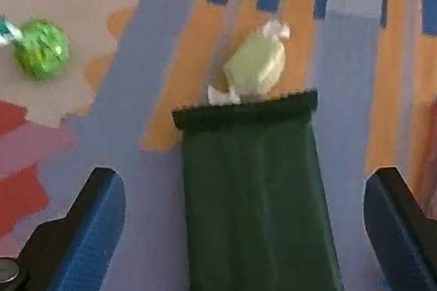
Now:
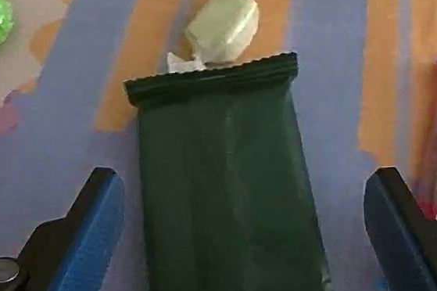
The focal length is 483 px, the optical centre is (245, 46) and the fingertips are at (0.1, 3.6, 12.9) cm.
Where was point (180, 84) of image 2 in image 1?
[218, 113]
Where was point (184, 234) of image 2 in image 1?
[220, 240]
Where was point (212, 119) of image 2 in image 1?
[245, 144]
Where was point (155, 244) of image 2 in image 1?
[196, 246]
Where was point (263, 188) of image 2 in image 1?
[285, 203]
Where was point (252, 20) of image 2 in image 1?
[280, 60]
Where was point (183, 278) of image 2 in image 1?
[219, 274]
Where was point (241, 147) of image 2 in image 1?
[269, 169]
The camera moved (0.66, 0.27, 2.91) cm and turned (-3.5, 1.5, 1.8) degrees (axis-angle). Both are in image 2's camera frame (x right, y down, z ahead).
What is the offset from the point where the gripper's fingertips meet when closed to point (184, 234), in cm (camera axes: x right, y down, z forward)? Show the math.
In image 1: (220, 240)
Lens distortion: too large to triangulate
Estimated depth: about 12.1 cm
Right of the camera: about -1.6 cm
Down from the camera: about 5.0 cm
From the fingertips = (right, down, depth) - fingertips = (-1.6, 5.0, 12.1) - (0.1, 3.6, 12.9) = (-1.7, 1.4, -0.8) cm
If I closed now, would that point be between the fingertips? maybe
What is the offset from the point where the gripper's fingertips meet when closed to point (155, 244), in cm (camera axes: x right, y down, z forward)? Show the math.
In image 1: (196, 246)
Lens distortion: too large to triangulate
Estimated depth: about 12.1 cm
Right of the camera: about -2.4 cm
Down from the camera: about 5.3 cm
From the fingertips = (right, down, depth) - fingertips = (-2.4, 5.3, 12.1) - (0.1, 3.6, 12.9) = (-2.5, 1.7, -0.8) cm
If I closed now, would that point be between the fingertips? maybe
